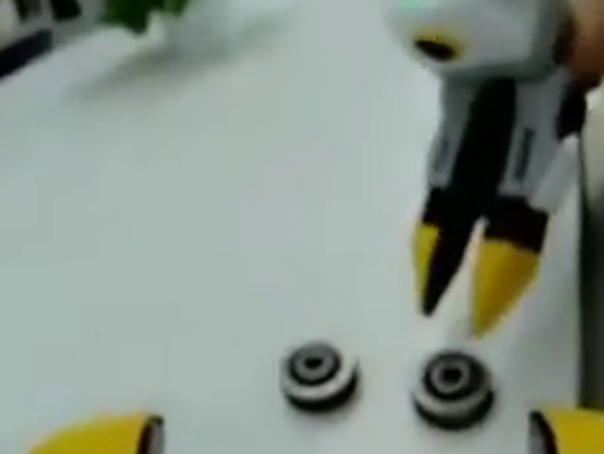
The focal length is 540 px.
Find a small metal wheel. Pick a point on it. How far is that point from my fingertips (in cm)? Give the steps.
Where the fingertips would meet: at (348, 419), depth ≈ 11.6 cm
Small metal wheel: at (319, 378), depth ≈ 27.2 cm
Forward = object depth − fingertip depth = 27.2 − 11.6 = 15.6 cm
Right of the fingertips ≈ -1.1 cm
Down from the fingertips ≈ 5.4 cm
Distance = √(forward² + right² + down²) = √(15.6² + (-1.1)² + 5.4²) = 16.5 cm
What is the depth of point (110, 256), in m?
0.432
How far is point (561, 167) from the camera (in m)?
0.239
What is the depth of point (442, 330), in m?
0.312
